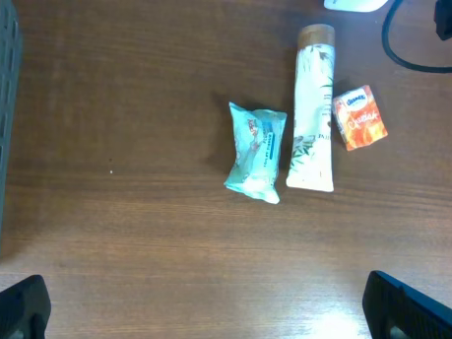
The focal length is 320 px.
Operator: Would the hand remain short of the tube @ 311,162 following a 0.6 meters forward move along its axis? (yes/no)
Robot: No
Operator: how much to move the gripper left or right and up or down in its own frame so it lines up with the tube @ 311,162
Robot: Right 0.128 meters; down 0.086 meters
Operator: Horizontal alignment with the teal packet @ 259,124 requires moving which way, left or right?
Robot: Right
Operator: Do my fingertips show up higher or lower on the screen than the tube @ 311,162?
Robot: Lower
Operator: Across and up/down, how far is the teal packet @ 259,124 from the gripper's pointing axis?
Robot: Right 0.062 meters; down 0.044 meters
